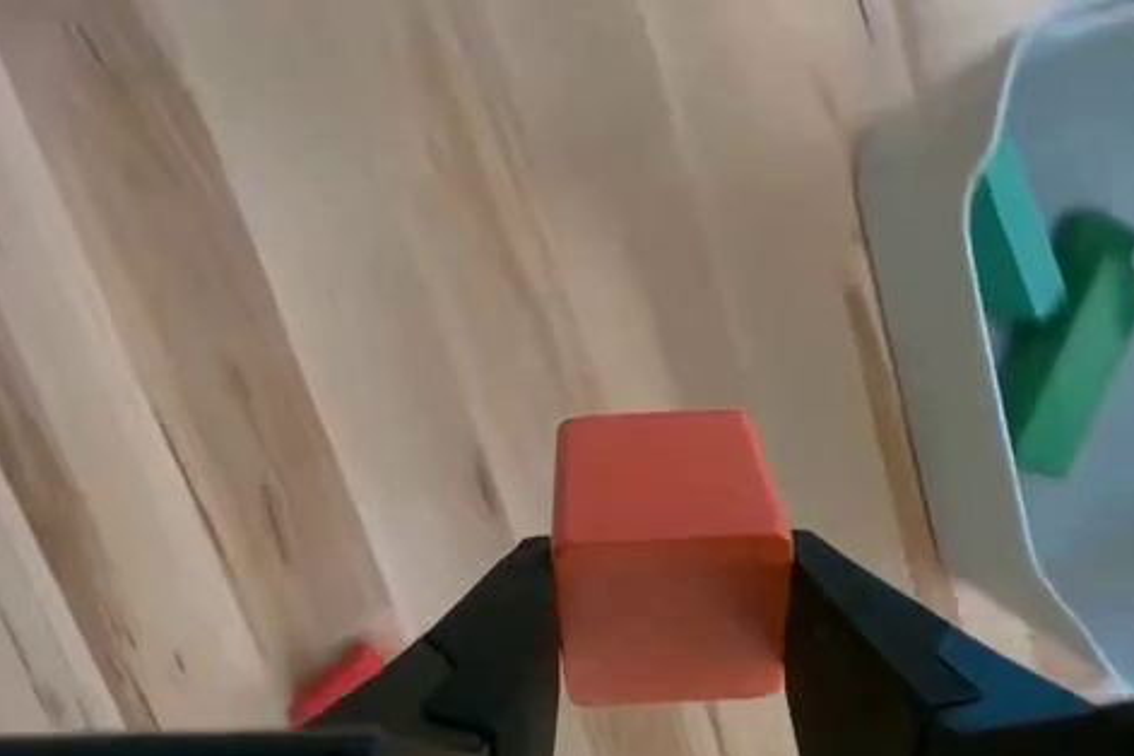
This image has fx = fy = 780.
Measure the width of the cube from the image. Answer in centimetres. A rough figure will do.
About 3cm.
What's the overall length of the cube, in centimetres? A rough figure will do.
About 4cm.
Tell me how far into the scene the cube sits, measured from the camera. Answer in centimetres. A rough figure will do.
About 9cm.
